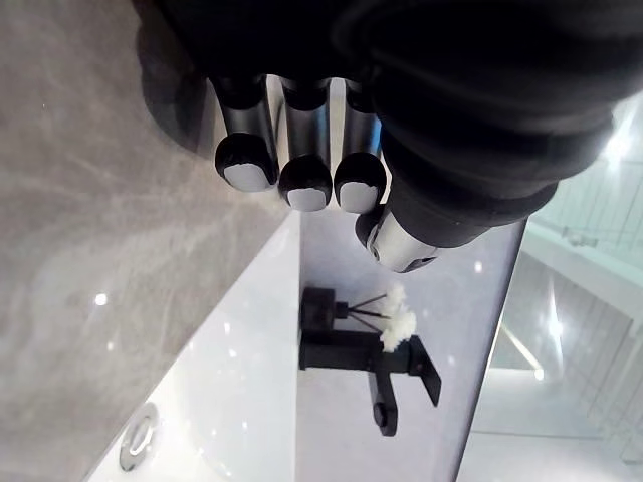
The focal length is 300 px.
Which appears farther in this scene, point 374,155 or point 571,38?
point 374,155

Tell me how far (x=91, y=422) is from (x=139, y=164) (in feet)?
0.239

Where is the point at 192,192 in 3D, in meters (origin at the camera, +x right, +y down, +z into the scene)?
(-0.052, -0.022, 0.115)

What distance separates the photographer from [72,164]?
65mm

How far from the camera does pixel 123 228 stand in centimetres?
8.4

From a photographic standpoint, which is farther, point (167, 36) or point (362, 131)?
point (362, 131)

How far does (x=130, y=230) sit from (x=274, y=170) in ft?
0.166

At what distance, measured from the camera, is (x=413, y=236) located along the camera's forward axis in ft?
0.311

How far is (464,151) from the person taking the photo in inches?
2.38

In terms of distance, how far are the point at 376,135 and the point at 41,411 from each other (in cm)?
12.1

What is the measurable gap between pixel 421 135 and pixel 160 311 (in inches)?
4.04

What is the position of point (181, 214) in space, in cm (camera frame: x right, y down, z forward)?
(-5.4, -1.3, 11.0)

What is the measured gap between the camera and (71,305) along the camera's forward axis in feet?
0.233

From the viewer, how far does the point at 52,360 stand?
0.068 meters

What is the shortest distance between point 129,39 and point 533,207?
107 millimetres

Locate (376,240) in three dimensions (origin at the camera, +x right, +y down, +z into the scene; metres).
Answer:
(0.017, -0.004, 0.114)

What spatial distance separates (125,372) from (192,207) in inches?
2.34

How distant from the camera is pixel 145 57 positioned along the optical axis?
0.080m

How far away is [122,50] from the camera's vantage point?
7.2 cm

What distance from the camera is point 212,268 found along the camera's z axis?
14.6 cm

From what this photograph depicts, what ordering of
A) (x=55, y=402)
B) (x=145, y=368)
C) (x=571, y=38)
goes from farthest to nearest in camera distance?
(x=145, y=368)
(x=55, y=402)
(x=571, y=38)

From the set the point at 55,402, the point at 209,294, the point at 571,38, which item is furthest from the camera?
the point at 209,294
